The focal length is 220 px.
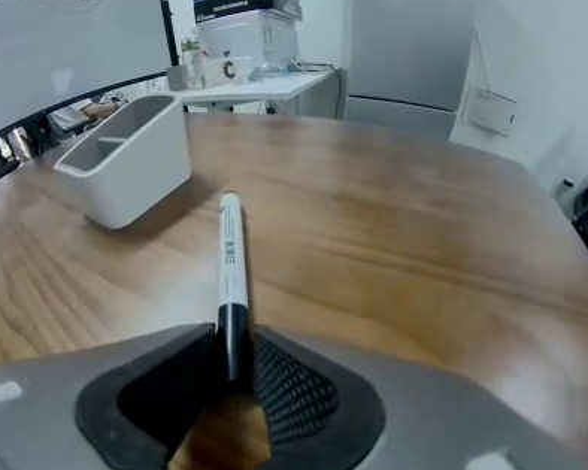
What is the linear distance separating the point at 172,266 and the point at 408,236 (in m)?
0.180

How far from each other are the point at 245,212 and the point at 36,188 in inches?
14.28

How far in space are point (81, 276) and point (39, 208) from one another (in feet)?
0.608

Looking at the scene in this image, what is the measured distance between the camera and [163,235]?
0.160 meters

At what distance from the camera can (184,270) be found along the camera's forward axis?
0.138m

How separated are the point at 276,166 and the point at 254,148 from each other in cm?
6.3

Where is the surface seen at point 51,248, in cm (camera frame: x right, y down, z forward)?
(-21.8, 1.8, 13.1)

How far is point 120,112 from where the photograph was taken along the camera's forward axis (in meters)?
0.180

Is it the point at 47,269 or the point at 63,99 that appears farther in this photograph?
the point at 63,99

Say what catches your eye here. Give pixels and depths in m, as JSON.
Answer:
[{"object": "marker", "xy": [232, 272], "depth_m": 0.131}, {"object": "pen holder", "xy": [124, 175], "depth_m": 0.142}]

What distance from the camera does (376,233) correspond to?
18.0 centimetres

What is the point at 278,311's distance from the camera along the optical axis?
0.126 meters

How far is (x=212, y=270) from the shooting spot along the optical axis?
14.1cm

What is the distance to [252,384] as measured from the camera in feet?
0.341

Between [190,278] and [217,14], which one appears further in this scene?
[217,14]

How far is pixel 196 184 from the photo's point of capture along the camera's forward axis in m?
0.218

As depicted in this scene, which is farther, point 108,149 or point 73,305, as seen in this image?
point 108,149

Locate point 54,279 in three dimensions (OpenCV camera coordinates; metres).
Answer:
(-0.180, 0.041, 0.111)
